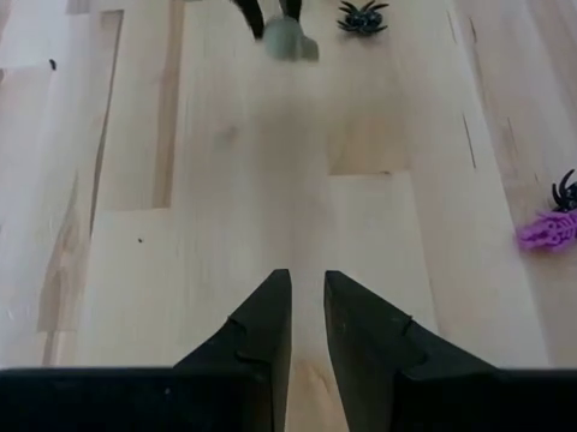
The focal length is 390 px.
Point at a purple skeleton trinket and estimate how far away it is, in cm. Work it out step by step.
Location: (555, 232)
Endpoints: (558, 213), (561, 250)
Span in the image = sqrt((561 - 558)**2 + (250 - 213)**2) = 37 px
True span ~ 1.8 cm
Distance = focal length * true span / span in the image = 390 * 1.8 / 37 = 19.0 cm
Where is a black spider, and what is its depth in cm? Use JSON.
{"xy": [575, 197], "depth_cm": 19.0}
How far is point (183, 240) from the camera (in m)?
0.206
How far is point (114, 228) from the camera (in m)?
0.212
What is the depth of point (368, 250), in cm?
19.6
